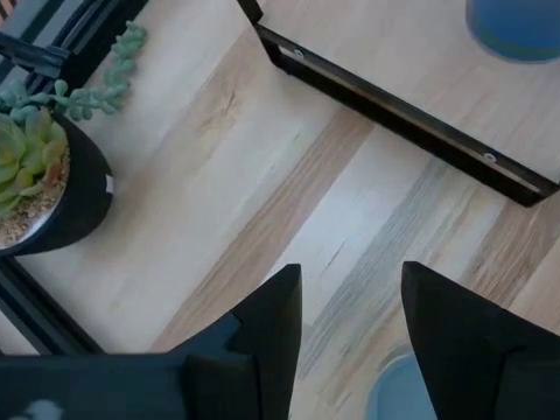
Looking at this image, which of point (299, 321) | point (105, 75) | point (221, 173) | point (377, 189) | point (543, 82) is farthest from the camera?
point (105, 75)

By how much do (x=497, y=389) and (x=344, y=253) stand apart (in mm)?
187

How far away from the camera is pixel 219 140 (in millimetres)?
286

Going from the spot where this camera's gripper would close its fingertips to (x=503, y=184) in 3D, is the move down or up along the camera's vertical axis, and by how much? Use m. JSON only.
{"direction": "up", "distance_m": 0.035}

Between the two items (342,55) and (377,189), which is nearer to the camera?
(342,55)

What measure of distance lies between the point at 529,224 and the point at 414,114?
0.10 m

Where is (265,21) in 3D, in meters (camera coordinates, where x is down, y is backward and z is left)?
(-0.118, -0.239, 0.009)

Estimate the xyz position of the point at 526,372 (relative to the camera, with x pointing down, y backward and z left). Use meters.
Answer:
(0.023, -0.049, -0.035)

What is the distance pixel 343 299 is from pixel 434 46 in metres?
0.16

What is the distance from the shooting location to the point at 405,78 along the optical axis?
0.21 m

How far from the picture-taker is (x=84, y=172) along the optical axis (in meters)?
0.26

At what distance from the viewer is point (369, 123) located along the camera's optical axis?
256 millimetres

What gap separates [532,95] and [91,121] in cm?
31.6

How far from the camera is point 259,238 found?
0.861ft

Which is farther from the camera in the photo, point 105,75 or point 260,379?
point 105,75

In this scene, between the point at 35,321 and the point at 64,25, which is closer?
the point at 35,321

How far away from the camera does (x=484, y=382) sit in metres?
0.06

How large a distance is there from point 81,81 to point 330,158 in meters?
0.22

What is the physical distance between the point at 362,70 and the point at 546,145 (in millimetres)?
106

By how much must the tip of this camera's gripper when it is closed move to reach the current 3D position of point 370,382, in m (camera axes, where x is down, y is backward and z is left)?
(0.084, -0.116, -0.034)

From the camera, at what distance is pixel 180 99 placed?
0.996ft

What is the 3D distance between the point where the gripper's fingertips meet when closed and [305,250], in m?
0.14

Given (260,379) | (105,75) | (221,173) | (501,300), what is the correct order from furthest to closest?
(105,75), (221,173), (501,300), (260,379)

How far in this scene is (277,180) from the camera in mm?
267

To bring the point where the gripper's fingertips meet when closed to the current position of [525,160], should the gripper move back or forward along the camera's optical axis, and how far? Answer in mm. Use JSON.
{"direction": "forward", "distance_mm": 72}

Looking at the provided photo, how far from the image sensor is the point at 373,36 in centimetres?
21.7

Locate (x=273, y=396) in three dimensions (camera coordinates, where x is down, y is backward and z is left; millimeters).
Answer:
(35, -70, 1)
